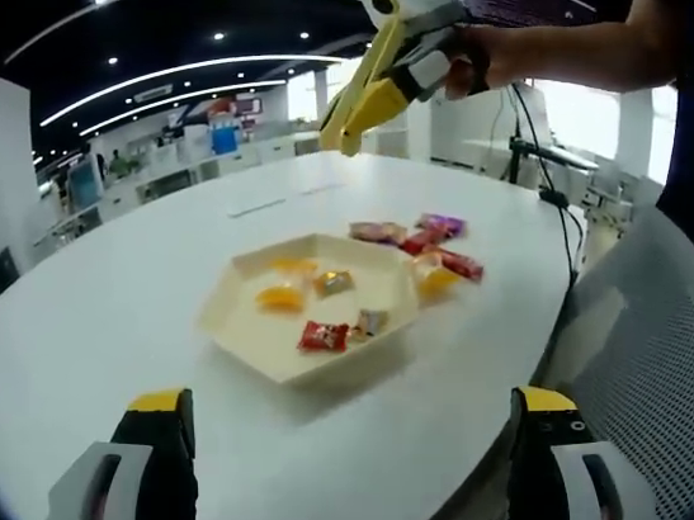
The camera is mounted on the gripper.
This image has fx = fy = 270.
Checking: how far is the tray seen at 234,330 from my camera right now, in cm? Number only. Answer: 23.7
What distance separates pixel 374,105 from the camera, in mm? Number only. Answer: 164
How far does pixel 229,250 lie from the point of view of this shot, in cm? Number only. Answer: 40.4
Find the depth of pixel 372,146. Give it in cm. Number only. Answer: 325.4
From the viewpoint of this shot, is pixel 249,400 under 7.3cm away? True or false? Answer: false
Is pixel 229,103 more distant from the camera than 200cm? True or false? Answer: true
